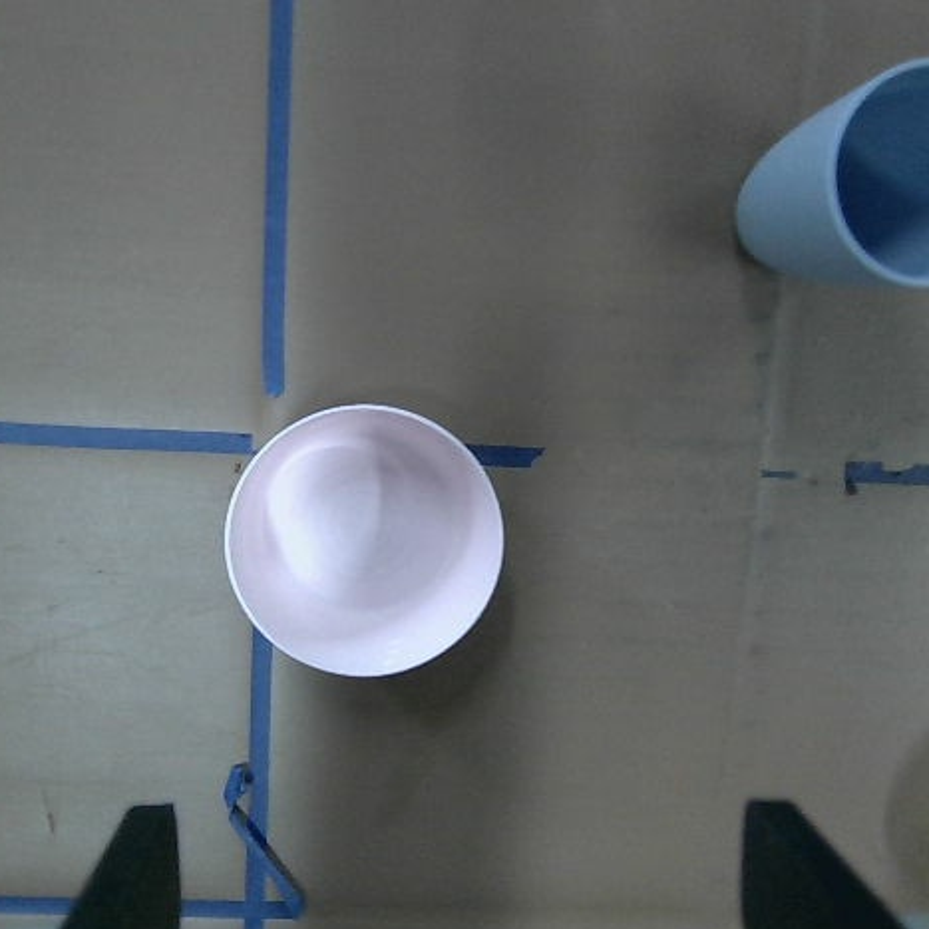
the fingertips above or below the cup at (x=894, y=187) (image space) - below
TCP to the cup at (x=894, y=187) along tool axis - 24.5 centimeters
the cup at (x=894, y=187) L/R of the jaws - right
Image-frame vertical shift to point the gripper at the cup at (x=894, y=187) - up
